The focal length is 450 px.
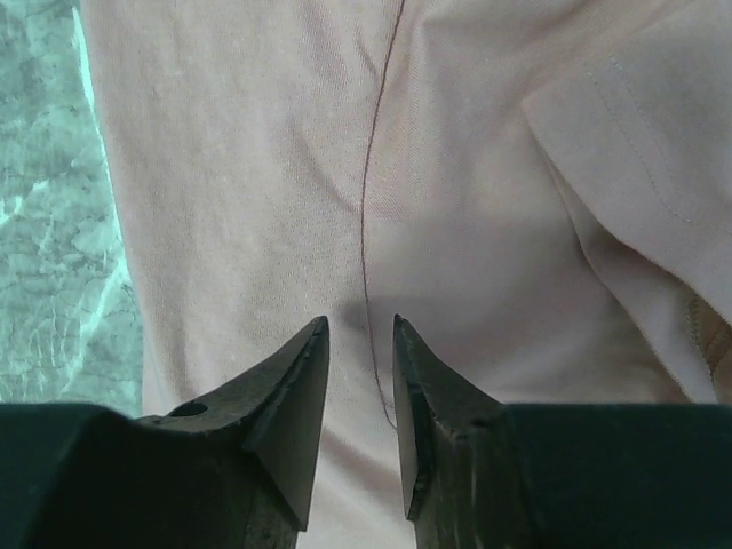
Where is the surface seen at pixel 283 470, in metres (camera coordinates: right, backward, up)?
(-0.017, -0.080, -0.036)

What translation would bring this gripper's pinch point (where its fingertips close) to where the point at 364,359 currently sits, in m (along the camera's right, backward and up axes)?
(0.001, -0.025, -0.015)

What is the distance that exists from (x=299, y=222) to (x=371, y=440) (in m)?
0.090

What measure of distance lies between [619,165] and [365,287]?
0.092m

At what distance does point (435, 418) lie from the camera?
0.070 meters

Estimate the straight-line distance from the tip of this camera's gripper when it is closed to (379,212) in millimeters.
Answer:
42

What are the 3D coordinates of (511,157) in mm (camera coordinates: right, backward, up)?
(45, -147, 38)

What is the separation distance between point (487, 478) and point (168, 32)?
0.569 ft

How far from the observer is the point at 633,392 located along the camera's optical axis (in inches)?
5.59

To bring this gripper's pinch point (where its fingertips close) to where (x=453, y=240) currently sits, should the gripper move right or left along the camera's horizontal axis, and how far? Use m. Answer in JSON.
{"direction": "right", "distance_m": 0.032}

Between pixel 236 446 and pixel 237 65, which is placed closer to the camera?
pixel 236 446

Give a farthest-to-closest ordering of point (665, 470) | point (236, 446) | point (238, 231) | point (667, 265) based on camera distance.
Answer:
1. point (238, 231)
2. point (667, 265)
3. point (236, 446)
4. point (665, 470)

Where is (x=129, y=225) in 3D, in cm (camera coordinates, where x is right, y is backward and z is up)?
(-9.8, -17.8, 1.8)

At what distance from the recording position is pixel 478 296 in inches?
6.05

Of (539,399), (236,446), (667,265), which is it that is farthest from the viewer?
(539,399)

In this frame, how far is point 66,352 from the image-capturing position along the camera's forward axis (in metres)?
0.202

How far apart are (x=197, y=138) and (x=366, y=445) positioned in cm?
13.3

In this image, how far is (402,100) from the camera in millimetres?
148

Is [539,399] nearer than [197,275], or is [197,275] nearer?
[539,399]

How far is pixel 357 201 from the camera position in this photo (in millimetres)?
160

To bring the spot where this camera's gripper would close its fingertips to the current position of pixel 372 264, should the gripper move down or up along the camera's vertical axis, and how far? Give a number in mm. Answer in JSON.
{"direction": "up", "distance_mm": 21}

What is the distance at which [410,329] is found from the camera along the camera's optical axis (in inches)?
5.14

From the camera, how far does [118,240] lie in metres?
0.181

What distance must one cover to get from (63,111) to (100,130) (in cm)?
1.6

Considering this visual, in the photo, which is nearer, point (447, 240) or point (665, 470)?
point (665, 470)

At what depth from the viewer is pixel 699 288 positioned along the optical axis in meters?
0.111
